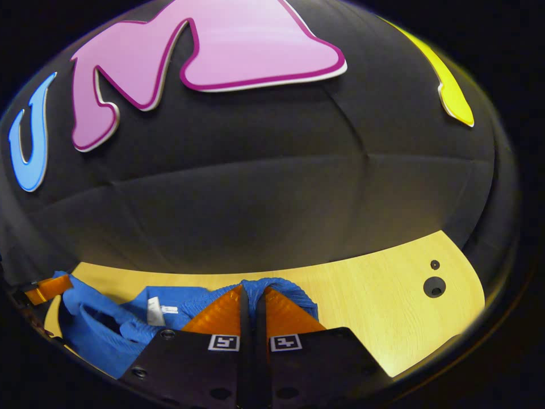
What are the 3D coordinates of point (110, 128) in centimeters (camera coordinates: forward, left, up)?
(13.2, 18.8, 10.8)

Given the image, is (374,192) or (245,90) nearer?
(245,90)

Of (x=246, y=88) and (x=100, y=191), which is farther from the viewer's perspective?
(x=100, y=191)

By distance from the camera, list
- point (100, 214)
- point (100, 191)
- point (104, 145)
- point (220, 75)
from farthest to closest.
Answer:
point (100, 214)
point (100, 191)
point (104, 145)
point (220, 75)

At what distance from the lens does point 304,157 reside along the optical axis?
19.2cm

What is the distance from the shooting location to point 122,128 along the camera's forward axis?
145mm

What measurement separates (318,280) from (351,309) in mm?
84

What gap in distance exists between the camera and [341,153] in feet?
0.63

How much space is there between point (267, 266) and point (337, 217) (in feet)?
0.51

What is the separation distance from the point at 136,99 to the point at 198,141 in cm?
9.6

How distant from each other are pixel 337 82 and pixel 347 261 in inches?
12.57

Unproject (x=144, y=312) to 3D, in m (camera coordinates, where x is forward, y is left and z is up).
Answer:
(0.208, 0.221, -0.221)

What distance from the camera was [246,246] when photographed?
0.27 metres

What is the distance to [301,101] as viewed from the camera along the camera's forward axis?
0.16 meters

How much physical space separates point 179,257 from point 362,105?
0.38 meters

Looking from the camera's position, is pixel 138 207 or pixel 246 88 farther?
pixel 138 207

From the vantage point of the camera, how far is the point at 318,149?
0.19 metres

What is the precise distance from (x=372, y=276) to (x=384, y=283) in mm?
28

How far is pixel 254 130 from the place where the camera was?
17.1cm

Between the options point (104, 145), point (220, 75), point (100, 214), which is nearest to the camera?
point (220, 75)

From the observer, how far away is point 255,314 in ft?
0.30

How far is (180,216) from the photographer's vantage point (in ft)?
0.75

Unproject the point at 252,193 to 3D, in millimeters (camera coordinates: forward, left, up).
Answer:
(215, 23, 15)
